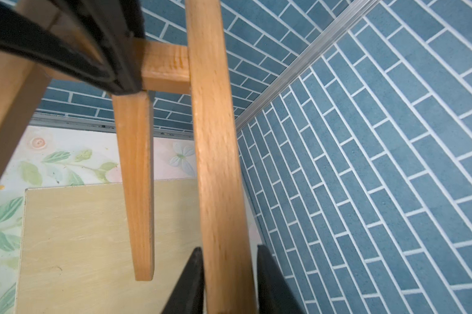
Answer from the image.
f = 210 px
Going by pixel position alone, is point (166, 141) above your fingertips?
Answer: Yes
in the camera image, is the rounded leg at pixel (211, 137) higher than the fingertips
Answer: Yes
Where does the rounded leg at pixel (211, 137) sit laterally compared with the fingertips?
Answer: Left by 0.006 meters
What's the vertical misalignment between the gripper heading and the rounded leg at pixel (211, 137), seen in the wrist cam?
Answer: Up by 0.049 meters
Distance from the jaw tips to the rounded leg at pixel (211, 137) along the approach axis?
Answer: 0.014 meters
